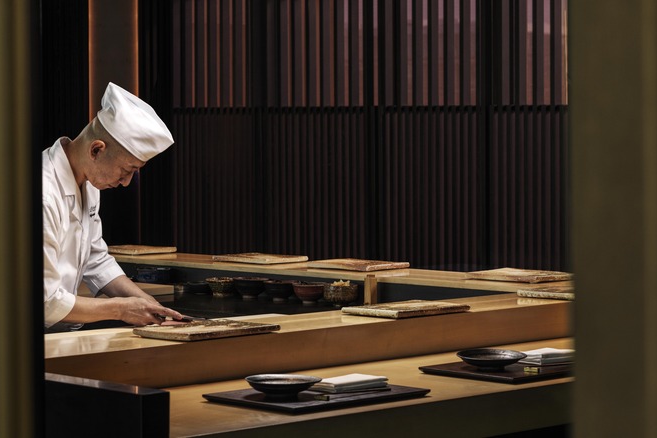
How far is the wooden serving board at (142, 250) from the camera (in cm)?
527.3
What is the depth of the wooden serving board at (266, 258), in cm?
480.1
